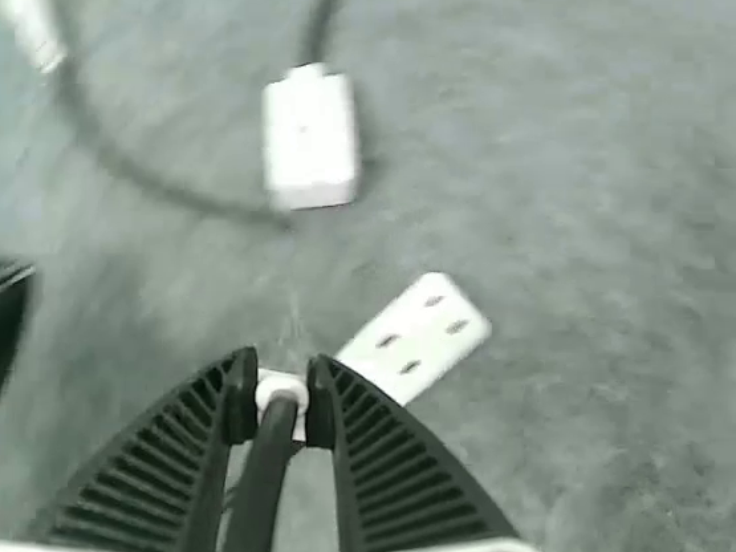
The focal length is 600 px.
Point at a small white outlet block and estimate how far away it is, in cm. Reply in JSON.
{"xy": [309, 137], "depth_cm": 22.5}
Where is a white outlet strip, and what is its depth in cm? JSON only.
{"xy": [414, 335], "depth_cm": 23.1}
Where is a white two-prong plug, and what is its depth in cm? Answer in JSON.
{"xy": [279, 396], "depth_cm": 12.3}
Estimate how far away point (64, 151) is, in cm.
26.2
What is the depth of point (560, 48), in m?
0.250
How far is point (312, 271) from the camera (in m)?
0.240
